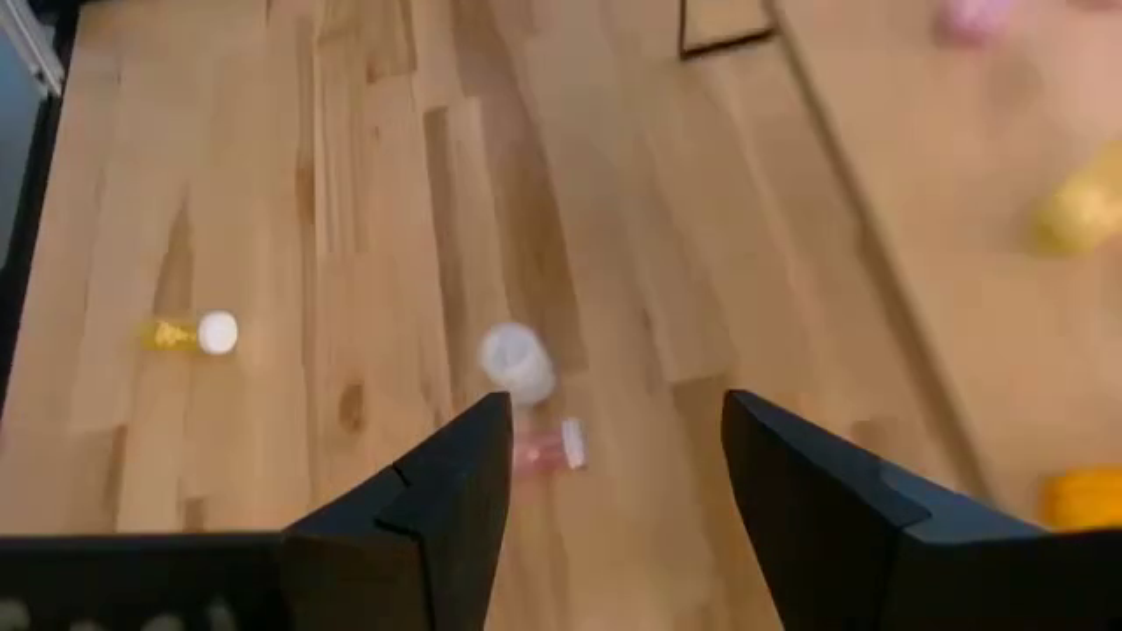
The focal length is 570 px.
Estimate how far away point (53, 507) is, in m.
0.356
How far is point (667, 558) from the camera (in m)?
0.311
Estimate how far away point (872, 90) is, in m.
0.223
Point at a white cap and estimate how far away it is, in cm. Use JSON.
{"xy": [216, 325], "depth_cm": 37.5}
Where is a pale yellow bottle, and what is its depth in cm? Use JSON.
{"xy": [1080, 211], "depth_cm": 19.7}
